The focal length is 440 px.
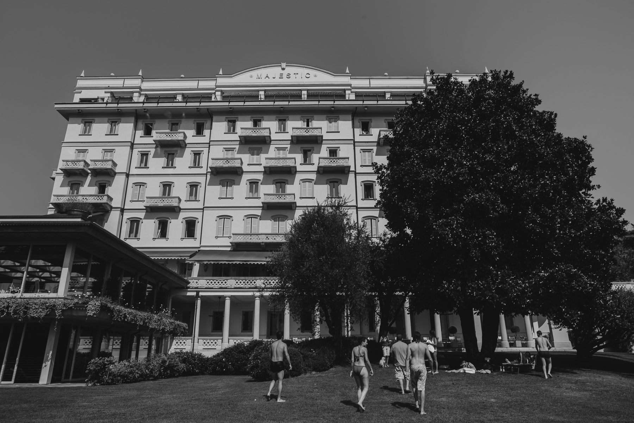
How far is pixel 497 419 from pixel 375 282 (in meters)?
16.2

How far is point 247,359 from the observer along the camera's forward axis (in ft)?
68.3

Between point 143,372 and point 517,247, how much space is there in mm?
17535

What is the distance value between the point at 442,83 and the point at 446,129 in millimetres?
3476

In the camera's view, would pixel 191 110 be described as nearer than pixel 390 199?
No

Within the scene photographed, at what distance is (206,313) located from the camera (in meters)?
38.3

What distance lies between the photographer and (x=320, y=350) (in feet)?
69.6

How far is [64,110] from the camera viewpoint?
1663 inches

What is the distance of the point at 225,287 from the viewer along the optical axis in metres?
35.2

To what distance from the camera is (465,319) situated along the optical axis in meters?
21.8

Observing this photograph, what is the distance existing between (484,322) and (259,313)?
18369mm

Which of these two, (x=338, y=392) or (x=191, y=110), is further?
(x=191, y=110)

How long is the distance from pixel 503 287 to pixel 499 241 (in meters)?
1.96

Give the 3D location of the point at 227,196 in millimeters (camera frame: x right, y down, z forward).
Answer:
(-8227, -1374, 40500)

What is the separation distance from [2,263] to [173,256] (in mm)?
18955

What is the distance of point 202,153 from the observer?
42250 millimetres

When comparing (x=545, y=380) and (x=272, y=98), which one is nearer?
(x=545, y=380)

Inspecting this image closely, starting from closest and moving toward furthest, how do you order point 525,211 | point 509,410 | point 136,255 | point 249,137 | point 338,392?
1. point 509,410
2. point 338,392
3. point 525,211
4. point 136,255
5. point 249,137

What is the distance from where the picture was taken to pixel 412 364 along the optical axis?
11.6 m

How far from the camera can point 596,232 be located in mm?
19734

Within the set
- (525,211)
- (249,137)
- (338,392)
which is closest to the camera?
(338,392)

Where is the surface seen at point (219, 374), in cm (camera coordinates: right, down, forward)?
(-469, 783, 2116)

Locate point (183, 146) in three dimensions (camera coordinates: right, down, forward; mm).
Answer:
(-12789, -6217, 42219)
